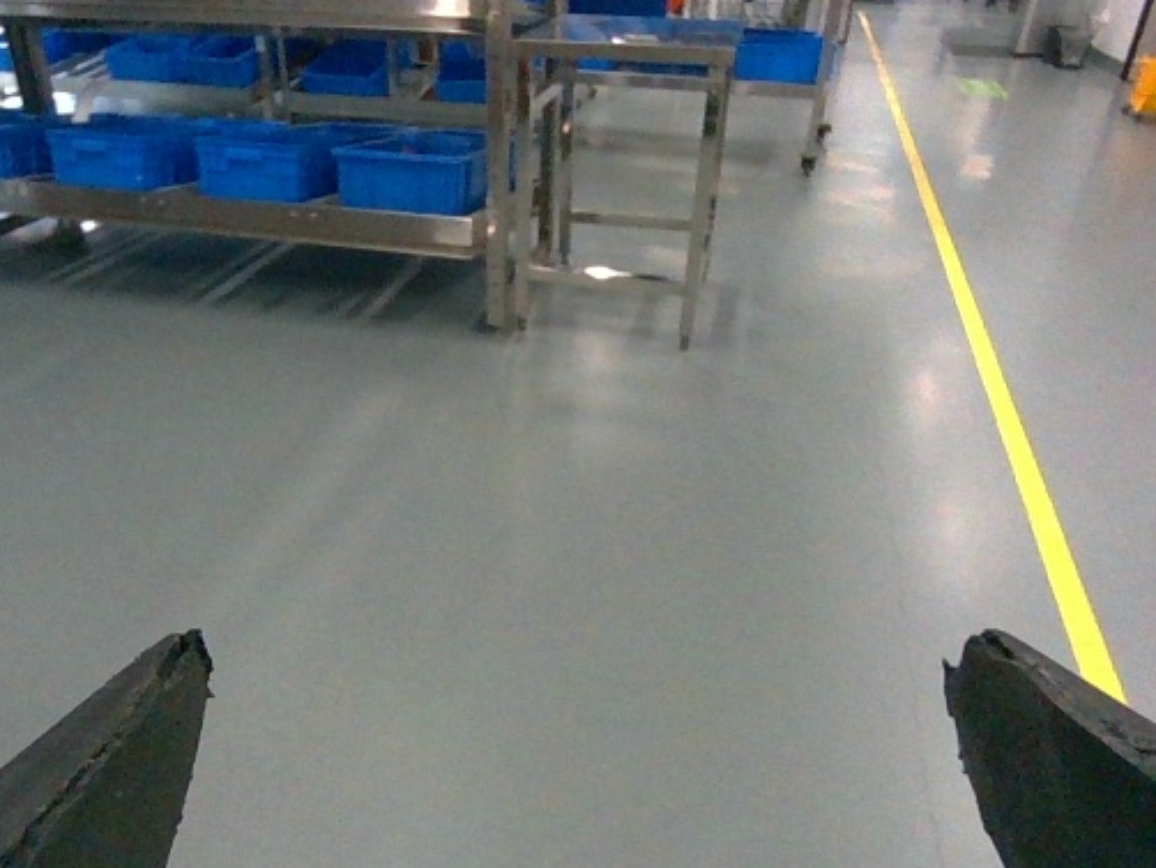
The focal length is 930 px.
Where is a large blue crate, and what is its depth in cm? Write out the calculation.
Location: (420, 171)
Edge pixels: (339, 173), (487, 173)
Apparent span = 487 - 339 = 148 px
Real span ~ 38.6 cm
Distance = focal length * real span / apparent span = 930 * 38.6 / 148 = 242.6 cm
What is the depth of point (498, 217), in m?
2.438
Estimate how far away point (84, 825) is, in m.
0.074
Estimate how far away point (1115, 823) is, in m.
0.075
